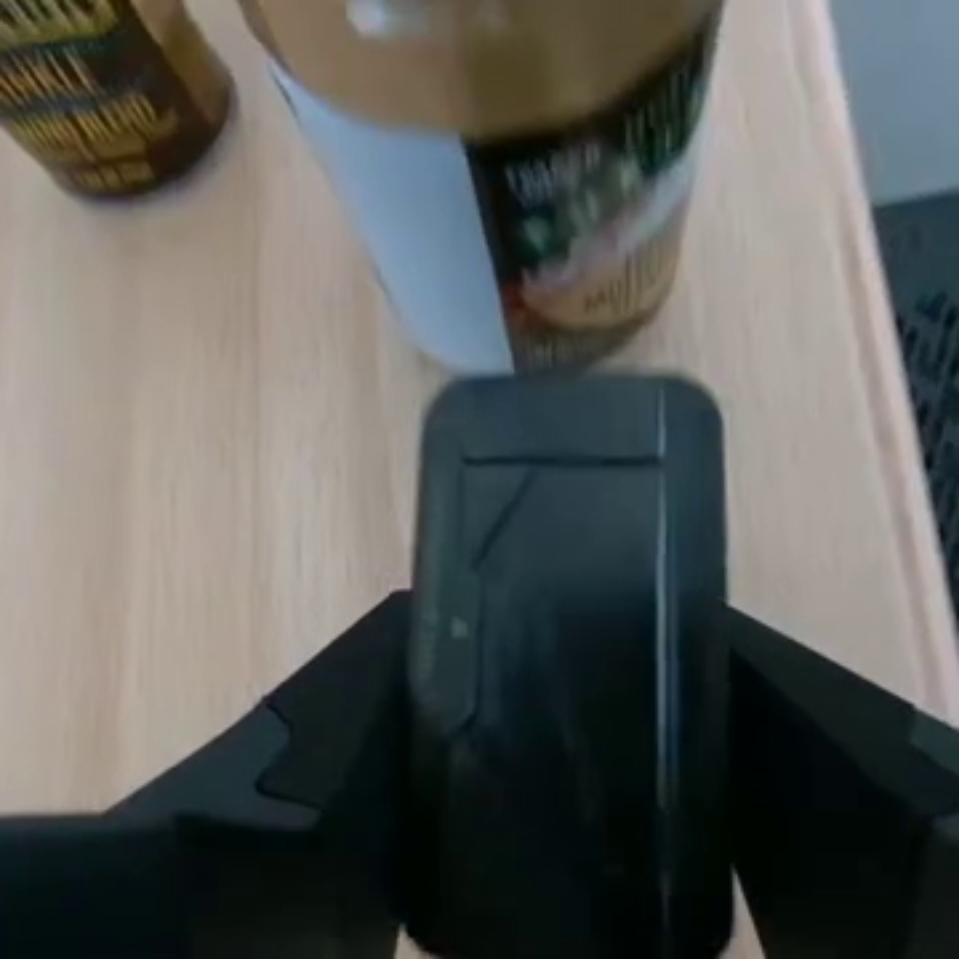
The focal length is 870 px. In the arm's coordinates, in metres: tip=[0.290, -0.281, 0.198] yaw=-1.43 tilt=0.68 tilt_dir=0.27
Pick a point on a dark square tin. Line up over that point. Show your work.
Dark square tin: at (571, 534)
Going straight down, the gripper lands at: (561, 632)
Gap right in the picture ~ 0.001 m
Gap up in the picture ~ 0.005 m
Picture right, in the arm's axes = (cos(yaw), sin(yaw)) = (cos(-1.43), sin(-1.43)) = (0.140, -0.990)
Picture up, in the arm's axes = (-sin(yaw), cos(yaw)) = (0.990, 0.140)
Move = gap right * picture right + gap up * picture up = 0.001 * (0.140, -0.990) + 0.005 * (0.990, 0.140) = (0.005, 0.000) m
Goal = tip + move = (0.290, -0.281) + (0.005, 0.000) = (0.295, -0.281) m
Distance to move = sqrt(0.005**2 + 0.000**2) = 0.005 m
Lined up to begin with (within 0.02 m)? 0.005 < 0.02, so yes
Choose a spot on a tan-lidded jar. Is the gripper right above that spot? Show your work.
Tan-lidded jar: at (528, 161)
Going straight down, the gripper lands at: (561, 632)
Gap right in the picture ~ -0.002 m
Gap up in the picture ~ 0.049 m
Picture right, in the arm's axes = (cos(yaw), sin(yaw)) = (cos(-1.43), sin(-1.43)) = (0.140, -0.990)
Picture up, in the arm's axes = (-sin(yaw), cos(yaw)) = (0.990, 0.140)
Move = gap right * picture right + gap up * picture up = -0.002 * (0.140, -0.990) + 0.049 * (0.990, 0.140) = (0.048, 0.009) m
Goal = tip + move = (0.290, -0.281) + (0.048, 0.009) = (0.338, -0.272) m
Distance to move = sqrt(0.048**2 + 0.009**2) = 0.049 m
Lined up (within 0.02 m)? 0.049 >= 0.02, so no
